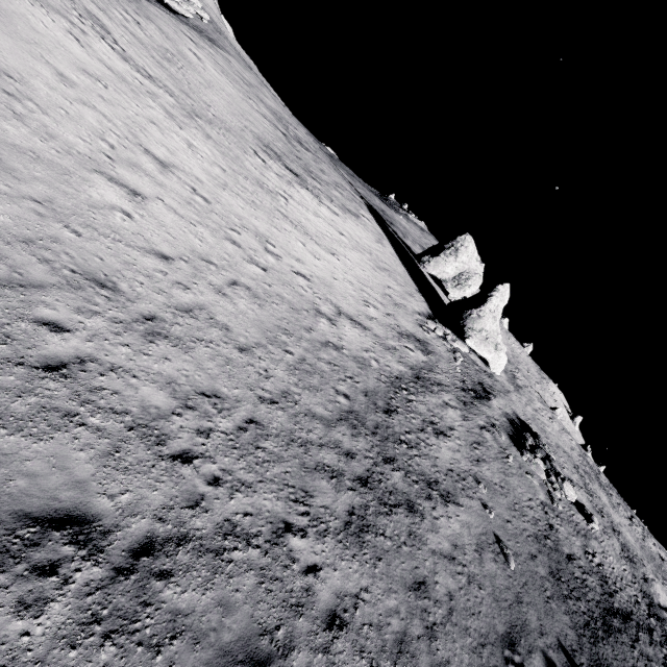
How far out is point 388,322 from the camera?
70.4 ft

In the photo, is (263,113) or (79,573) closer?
(79,573)

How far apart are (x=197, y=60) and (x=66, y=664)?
29968 millimetres

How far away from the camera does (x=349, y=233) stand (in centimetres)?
2675

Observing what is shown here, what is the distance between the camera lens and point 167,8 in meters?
28.0

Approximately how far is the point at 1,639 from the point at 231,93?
2986 centimetres

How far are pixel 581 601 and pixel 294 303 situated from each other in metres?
18.1

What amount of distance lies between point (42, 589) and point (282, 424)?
6382 mm

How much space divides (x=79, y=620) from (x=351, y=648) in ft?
18.5

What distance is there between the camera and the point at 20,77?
34.8 ft

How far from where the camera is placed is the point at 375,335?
19234 mm

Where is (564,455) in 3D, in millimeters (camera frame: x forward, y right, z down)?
(27312, 18905, 10029)

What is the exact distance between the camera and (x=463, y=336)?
87.4ft

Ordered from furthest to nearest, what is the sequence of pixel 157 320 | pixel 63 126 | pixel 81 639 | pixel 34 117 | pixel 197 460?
pixel 63 126, pixel 34 117, pixel 157 320, pixel 197 460, pixel 81 639

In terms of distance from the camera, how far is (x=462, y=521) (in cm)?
1339

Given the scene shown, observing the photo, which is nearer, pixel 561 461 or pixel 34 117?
pixel 34 117

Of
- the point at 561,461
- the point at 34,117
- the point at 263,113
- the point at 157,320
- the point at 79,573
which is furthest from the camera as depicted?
the point at 263,113

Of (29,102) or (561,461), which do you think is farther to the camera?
(561,461)

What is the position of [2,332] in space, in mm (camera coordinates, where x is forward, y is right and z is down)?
(6617, -6565, -10)

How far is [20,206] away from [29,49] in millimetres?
7707

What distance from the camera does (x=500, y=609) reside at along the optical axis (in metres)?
11.4

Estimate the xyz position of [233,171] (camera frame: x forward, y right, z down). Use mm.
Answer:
(18469, -5512, -8975)

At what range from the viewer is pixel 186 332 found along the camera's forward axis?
10.2 metres
